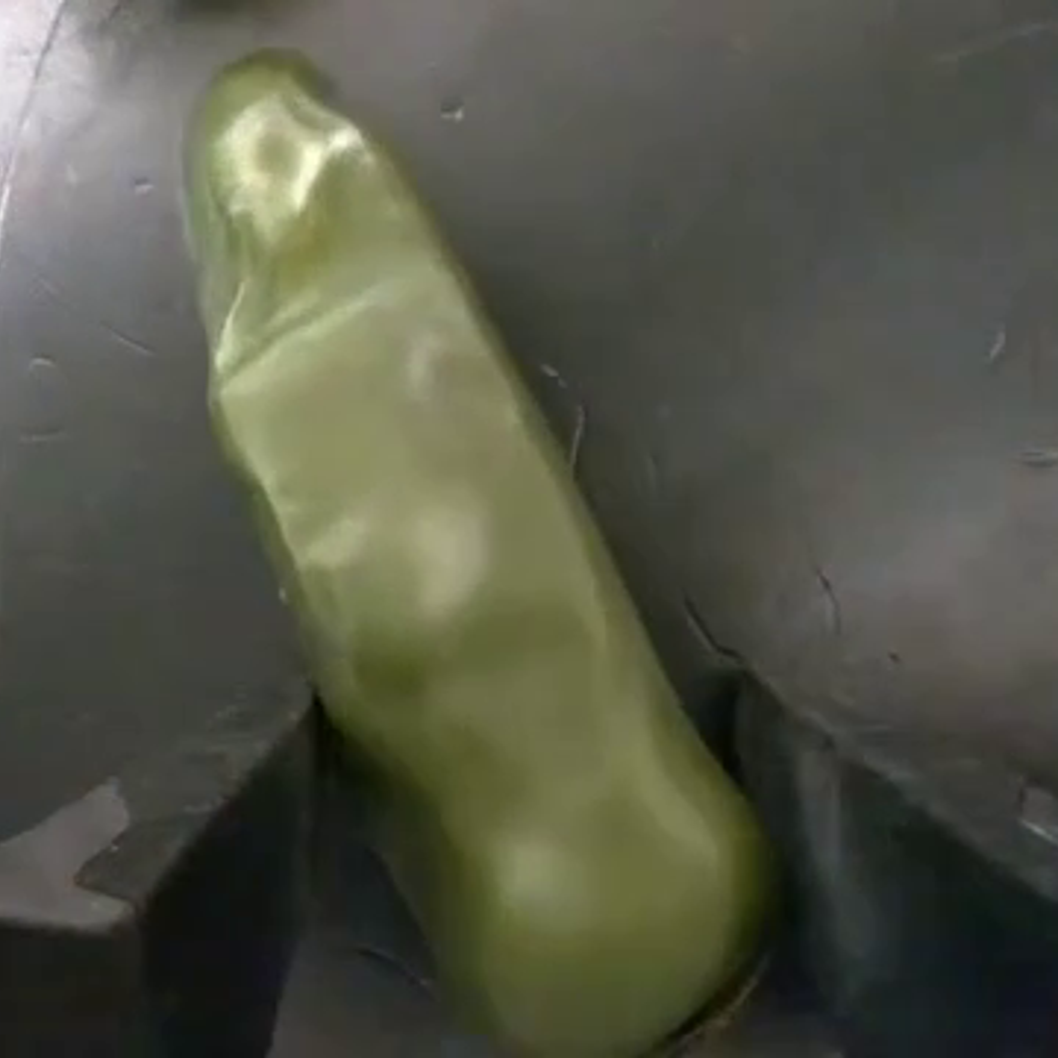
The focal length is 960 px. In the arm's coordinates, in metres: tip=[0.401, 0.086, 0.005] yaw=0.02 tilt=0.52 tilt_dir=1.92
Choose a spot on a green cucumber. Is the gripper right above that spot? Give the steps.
Green cucumber: pixel (442, 589)
Spot straight below the gripper: (537, 703)
Error right in the picture: about -0.008 m
Error up in the picture: about 0.012 m
Picture right, in the arm's axes = (cos(yaw), sin(yaw)) = (cos(0.02), sin(0.02)) = (1.000, 0.020)
Picture up, in the arm's axes = (-sin(yaw), cos(yaw)) = (-0.020, 1.000)
Move = error right * picture right + error up * picture up = -0.008 * (1.000, 0.020) + 0.012 * (-0.020, 1.000) = (-0.008, 0.012) m
New position = tip + move = (0.401, 0.086) + (-0.008, 0.012) = (0.393, 0.098) m
Distance to move = sqrt((-0.008)^2 + 0.012^2) = 0.014 m
Lined up (within 0.02 m)? 0.014 < 0.02, so yes
